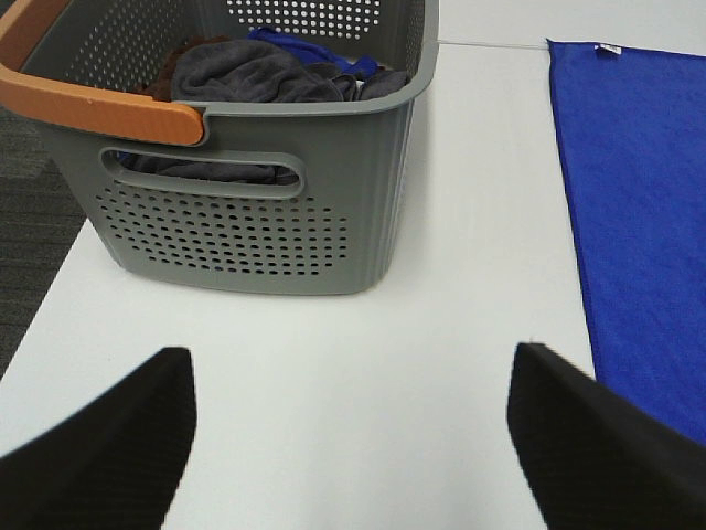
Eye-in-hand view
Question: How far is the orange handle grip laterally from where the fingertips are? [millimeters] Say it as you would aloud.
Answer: Left: one hundred twenty-six millimetres

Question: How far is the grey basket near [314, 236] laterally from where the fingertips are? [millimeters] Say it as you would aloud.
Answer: Left: twenty-one millimetres

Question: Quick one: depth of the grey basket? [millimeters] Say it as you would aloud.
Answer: Three hundred sixty-six millimetres

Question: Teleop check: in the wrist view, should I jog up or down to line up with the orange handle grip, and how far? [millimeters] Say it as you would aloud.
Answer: Up: thirty-four millimetres

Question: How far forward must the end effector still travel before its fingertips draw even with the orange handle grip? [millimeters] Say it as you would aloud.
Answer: One hundred ninety-one millimetres

